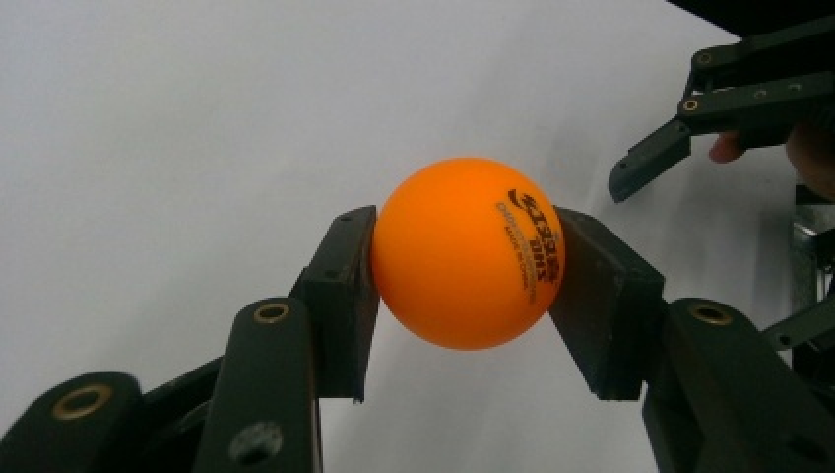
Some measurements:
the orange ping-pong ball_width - 4.0 cm
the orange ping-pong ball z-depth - 8.2 cm
